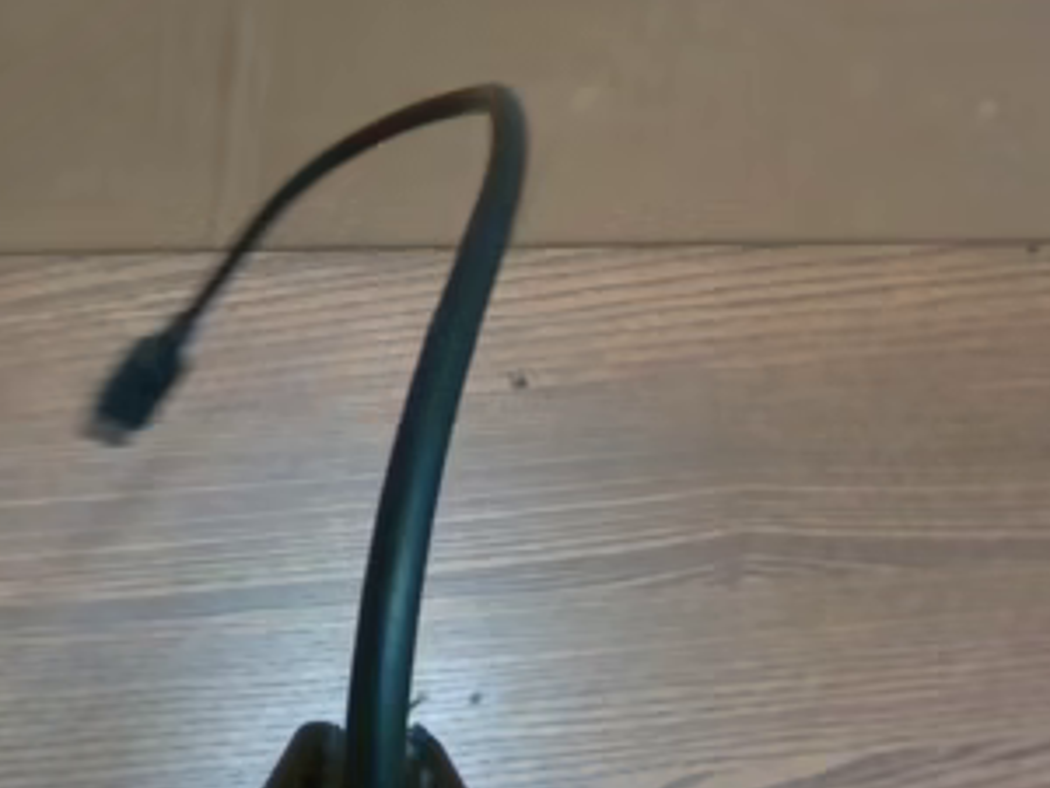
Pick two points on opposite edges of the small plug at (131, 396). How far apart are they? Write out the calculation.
Physical size ~ 6.1 cm
Opposite edges: (103, 440), (177, 329)
Size in the image = sqrt((177 - 103)**2 + (440 - 329)**2) = 133 px
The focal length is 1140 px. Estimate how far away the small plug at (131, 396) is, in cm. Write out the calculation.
Distance = focal length * physical size / size in the image = 1140 * 6.1 / 133 = 52.3 cm
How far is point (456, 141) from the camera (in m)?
0.491
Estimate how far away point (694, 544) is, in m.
0.523
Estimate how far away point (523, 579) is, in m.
0.503
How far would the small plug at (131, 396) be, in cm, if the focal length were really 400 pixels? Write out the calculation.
Distance = focal length * physical size / size in the image = 400 * 6.1 / 133 = 18.3 cm
